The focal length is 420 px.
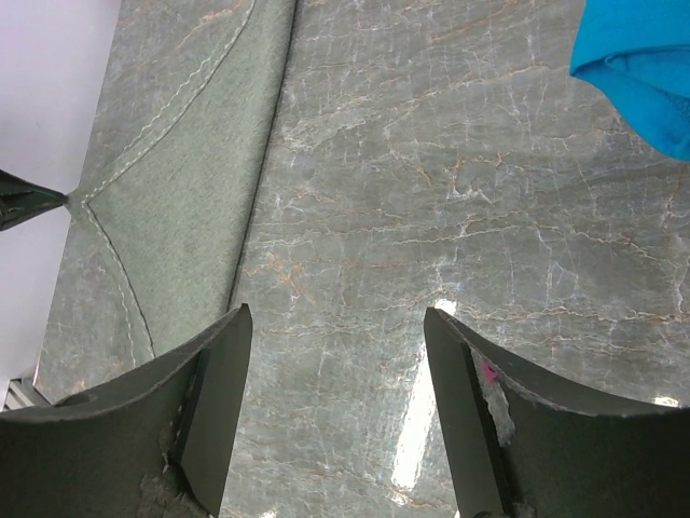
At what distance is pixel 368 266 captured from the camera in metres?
0.361

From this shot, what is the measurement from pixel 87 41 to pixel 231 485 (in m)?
0.735

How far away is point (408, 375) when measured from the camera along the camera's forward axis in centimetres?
32.9

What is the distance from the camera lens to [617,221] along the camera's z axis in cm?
26.4

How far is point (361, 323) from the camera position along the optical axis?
0.357 m

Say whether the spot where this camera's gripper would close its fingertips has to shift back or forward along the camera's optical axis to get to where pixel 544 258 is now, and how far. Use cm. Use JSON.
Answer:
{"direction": "forward", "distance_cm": 13.6}

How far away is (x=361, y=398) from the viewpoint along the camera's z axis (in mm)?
349

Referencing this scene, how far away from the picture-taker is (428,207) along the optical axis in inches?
13.26

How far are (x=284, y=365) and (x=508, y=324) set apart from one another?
8.16 inches

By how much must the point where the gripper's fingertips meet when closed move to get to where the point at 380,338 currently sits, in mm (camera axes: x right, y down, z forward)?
(32, 43, 198)

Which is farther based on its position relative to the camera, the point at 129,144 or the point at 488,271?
the point at 129,144

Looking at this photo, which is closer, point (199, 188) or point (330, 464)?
point (330, 464)

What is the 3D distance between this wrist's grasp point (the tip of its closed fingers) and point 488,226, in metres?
0.199

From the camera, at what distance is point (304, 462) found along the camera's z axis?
1.220 ft

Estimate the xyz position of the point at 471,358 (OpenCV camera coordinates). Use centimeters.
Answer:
(3.0, 2.3, 9.9)

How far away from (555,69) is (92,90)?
718 mm

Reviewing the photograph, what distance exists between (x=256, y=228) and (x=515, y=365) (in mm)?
374

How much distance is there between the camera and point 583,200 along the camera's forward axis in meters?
0.276

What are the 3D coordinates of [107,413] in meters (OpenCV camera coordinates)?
(-0.035, 0.023, 0.062)

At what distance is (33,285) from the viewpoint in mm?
724

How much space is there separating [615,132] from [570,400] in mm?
266

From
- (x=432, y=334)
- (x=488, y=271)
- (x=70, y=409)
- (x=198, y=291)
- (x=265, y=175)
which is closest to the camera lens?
(x=70, y=409)

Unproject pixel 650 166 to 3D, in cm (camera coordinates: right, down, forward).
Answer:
(19.1, -5.8, 25.8)

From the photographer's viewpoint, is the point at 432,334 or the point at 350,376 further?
the point at 350,376

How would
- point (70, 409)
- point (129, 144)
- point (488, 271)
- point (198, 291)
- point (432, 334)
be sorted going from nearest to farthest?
point (70, 409) < point (432, 334) < point (488, 271) < point (198, 291) < point (129, 144)

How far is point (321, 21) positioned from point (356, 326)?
30.7 cm

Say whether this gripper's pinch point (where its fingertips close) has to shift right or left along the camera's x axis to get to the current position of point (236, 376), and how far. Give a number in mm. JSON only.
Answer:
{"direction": "left", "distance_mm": 30}
